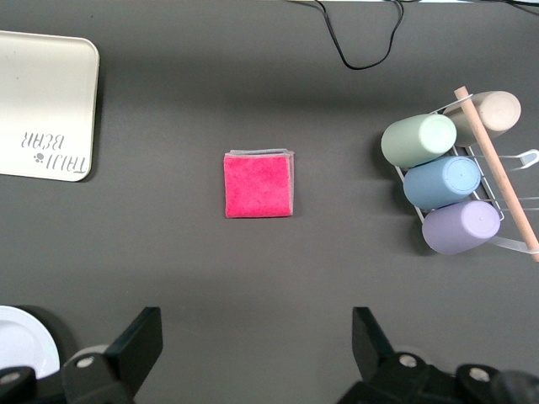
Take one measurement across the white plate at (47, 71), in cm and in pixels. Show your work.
Physical span ≈ 26.7 cm
Edge pixels: (39, 177), (50, 36)
Span in the image = √((50 - 39)² + (177 - 36)²) = 141 px
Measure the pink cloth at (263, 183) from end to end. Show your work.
Physical span ≈ 12.1 cm
Edge pixels: (225, 183), (292, 183)
Span in the image = 292 - 225 = 67 px
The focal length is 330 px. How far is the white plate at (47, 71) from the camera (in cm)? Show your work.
Distance from the camera = focal length × physical span / span in the image = 330 × 26.7 / 141 = 62.5 cm
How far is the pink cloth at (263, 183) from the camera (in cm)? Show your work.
Distance from the camera = focal length × physical span / span in the image = 330 × 12.1 / 67 = 59.6 cm
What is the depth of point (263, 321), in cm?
61.2
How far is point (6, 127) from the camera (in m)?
0.62
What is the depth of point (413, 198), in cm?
51.8
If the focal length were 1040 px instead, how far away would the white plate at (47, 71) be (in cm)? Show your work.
Distance from the camera = focal length × physical span / span in the image = 1040 × 26.7 / 141 = 196.9 cm
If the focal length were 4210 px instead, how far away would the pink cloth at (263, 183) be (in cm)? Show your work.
Distance from the camera = focal length × physical span / span in the image = 4210 × 12.1 / 67 = 760.3 cm
